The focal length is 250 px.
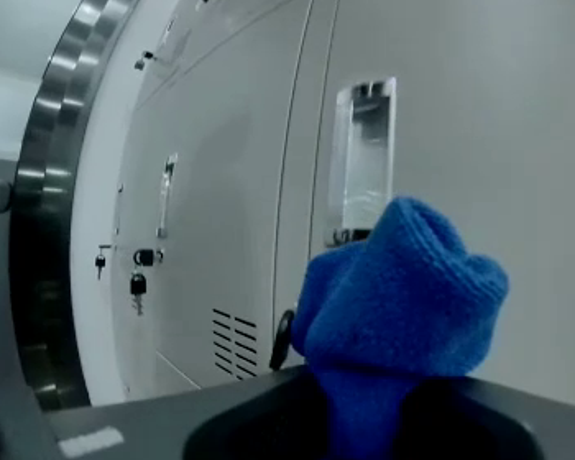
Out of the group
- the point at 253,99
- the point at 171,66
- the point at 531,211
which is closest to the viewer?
the point at 531,211

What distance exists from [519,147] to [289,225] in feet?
0.49

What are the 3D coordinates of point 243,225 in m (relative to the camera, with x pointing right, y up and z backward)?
(-0.037, 0.004, -0.218)

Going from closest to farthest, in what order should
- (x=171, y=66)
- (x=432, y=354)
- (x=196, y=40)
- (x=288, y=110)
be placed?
1. (x=432, y=354)
2. (x=288, y=110)
3. (x=196, y=40)
4. (x=171, y=66)

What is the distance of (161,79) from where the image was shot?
18.59 inches

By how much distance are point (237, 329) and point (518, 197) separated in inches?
8.99

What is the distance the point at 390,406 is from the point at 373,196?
108mm

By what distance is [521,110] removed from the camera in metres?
0.08

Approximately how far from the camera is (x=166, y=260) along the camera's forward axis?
0.33 m

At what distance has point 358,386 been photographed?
0.228 feet

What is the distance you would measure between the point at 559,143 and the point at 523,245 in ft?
0.18

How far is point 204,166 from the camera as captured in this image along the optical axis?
0.28 m

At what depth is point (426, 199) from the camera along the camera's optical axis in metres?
0.12

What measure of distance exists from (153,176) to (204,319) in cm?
25.5

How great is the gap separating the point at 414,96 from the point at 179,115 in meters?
0.34

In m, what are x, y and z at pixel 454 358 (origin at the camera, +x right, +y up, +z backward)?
(0.046, -0.038, -0.055)

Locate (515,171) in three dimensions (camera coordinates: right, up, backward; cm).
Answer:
(10.5, 3.0, -8.4)

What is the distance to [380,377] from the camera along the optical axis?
6.6 cm

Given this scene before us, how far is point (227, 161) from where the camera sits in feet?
0.81

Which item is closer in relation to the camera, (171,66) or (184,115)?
(184,115)

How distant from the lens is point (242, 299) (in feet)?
0.70

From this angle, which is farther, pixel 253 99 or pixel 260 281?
pixel 253 99

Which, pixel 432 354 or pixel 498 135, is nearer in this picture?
pixel 432 354
